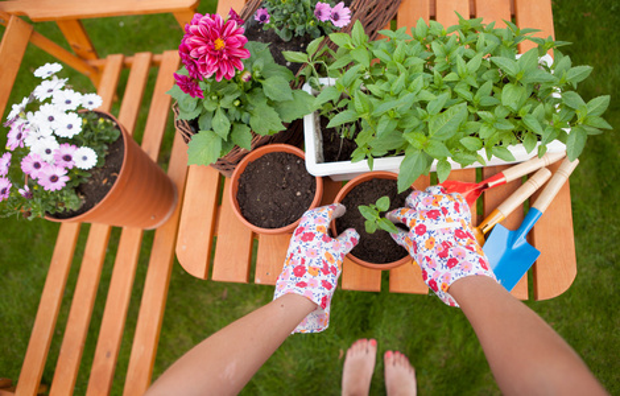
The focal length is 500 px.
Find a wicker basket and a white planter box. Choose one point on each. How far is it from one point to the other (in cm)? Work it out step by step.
Wicker basket: pixel (240, 152), depth ~ 81.3 cm
White planter box: pixel (383, 163), depth ~ 77.5 cm
Offset across the image ~ 22.5 cm
Depth offset = 81.3 - 77.5 = 3.8 cm
Straight-line distance = sqrt(offset across the image**2 + depth offset**2) = sqrt(22.5**2 + 3.8**2) = 22.8 cm
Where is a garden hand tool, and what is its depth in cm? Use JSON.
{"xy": [515, 242], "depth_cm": 83.6}
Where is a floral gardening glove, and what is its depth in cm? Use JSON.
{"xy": [315, 264], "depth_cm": 76.1}
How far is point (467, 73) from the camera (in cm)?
69.2
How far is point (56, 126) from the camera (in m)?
0.83
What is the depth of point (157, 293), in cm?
108.9
